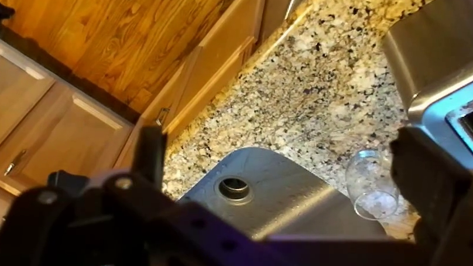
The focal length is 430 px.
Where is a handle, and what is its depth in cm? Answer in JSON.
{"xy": [19, 156], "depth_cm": 154.2}
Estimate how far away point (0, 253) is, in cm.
8.9
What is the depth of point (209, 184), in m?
1.276
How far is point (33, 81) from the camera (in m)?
1.812
